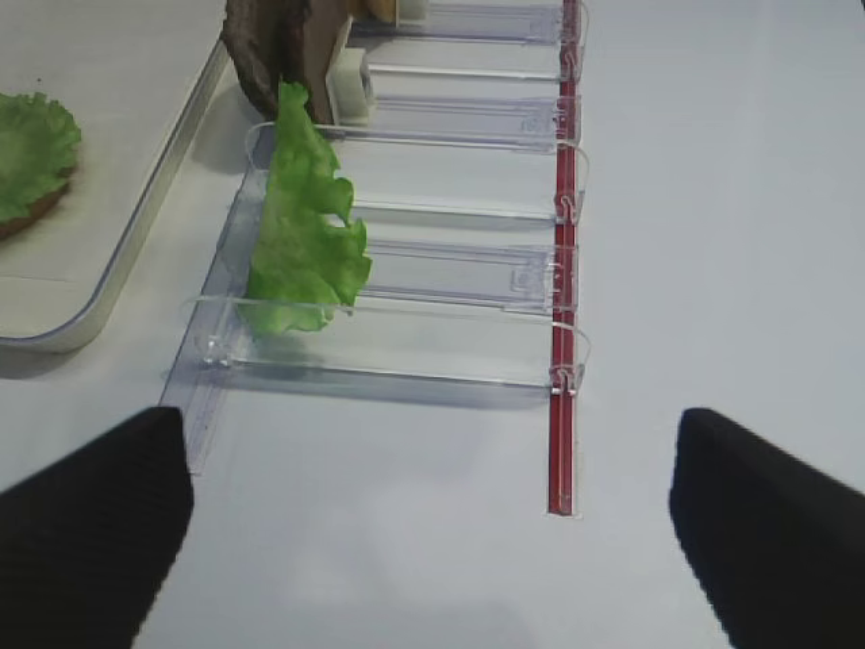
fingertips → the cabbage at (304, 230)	17.9 centimeters
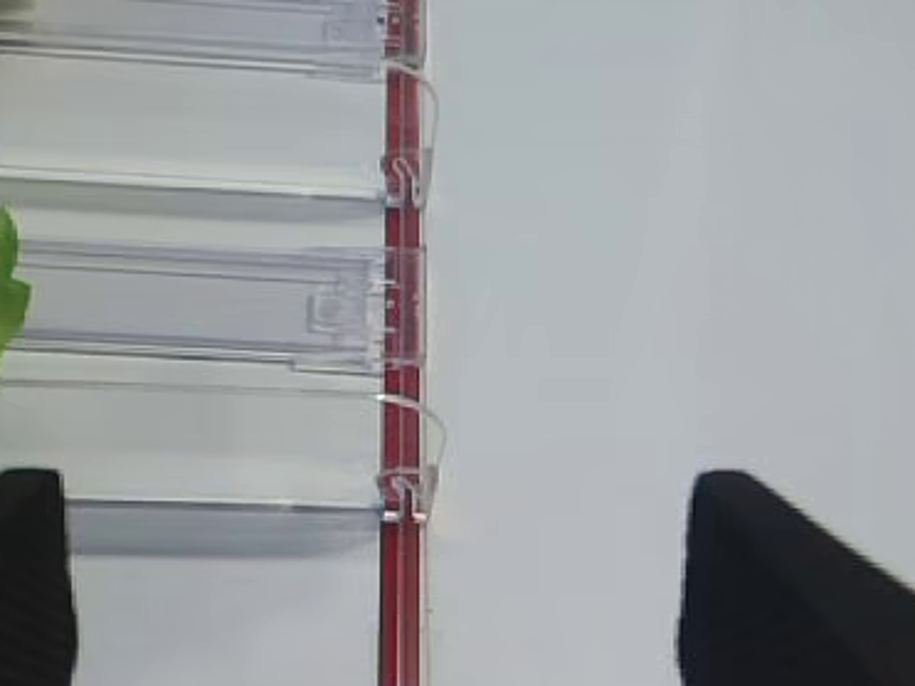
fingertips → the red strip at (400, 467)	19.3 centimeters
